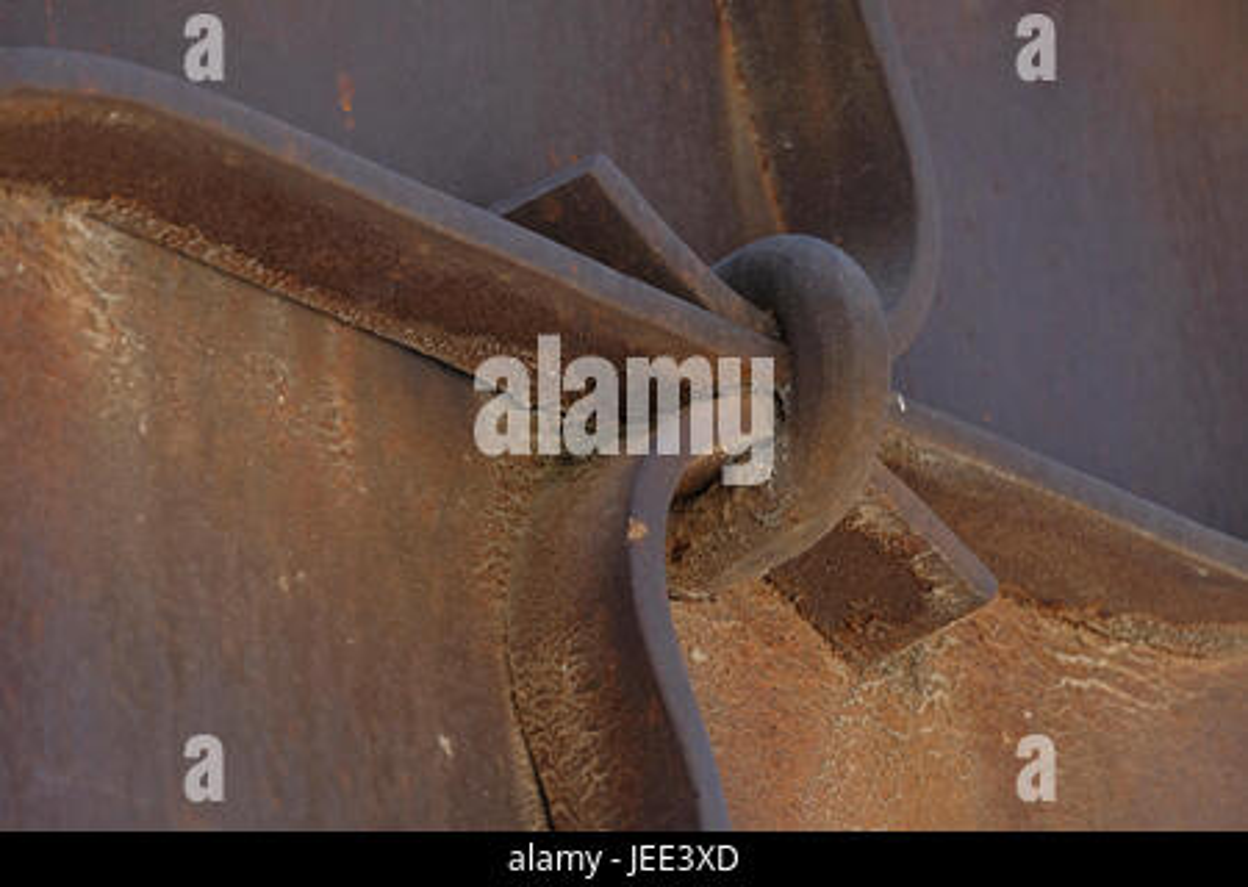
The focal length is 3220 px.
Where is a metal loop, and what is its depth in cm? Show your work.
Position in the image: (802, 414)
Opposite edges: (741, 580), (844, 253)
Size in the image = √((844 - 741)² + (580 - 253)²) = 343 px
Real size ≈ 11.0 cm
Depth = focal length × real size / size in the image = 3220 × 11.0 / 343 = 103.3 cm
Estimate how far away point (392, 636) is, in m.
0.976
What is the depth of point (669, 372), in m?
1.027
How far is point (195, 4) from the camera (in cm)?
102.1
